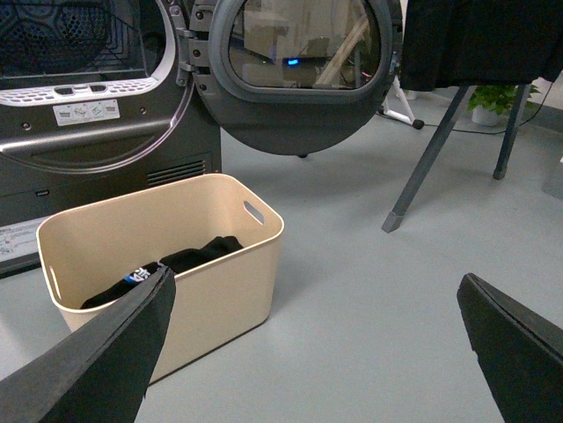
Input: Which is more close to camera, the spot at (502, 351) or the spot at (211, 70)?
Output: spot at (502, 351)
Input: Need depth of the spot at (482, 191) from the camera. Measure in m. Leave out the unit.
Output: 1.322
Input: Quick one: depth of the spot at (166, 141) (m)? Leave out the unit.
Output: 0.860
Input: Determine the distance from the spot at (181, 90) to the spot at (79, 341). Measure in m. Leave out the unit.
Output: 0.856
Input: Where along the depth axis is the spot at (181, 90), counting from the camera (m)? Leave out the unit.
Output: 0.836
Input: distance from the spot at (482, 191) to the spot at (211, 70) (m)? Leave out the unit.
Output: 1.091
